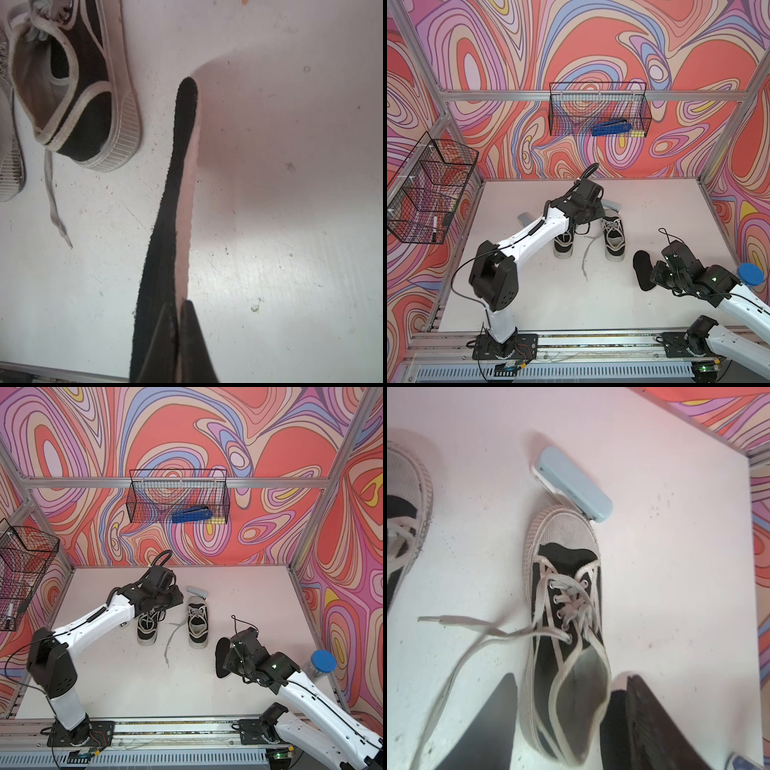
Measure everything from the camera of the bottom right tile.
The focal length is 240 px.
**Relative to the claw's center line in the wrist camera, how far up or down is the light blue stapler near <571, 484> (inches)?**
up by 1.2 inches

